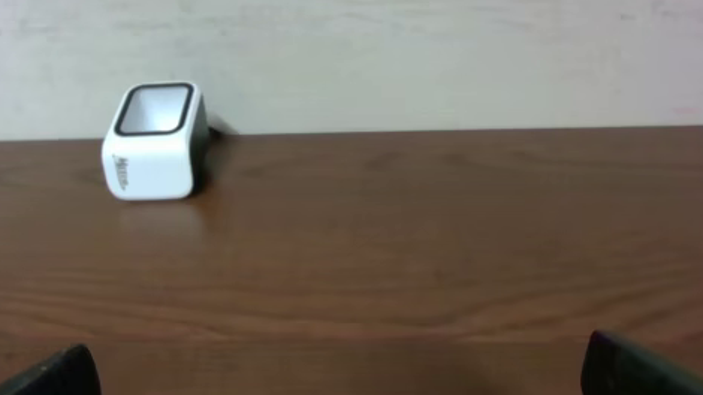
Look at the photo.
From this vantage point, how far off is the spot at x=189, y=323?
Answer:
That's 33.0 cm.
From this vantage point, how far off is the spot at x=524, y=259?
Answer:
That's 38.1 cm.
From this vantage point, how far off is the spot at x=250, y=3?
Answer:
That's 53.4 cm.
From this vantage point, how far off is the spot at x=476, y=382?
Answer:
That's 28.4 cm.
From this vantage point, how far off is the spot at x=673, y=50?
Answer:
That's 54.6 cm.
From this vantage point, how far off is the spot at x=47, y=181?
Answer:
That's 51.9 cm.
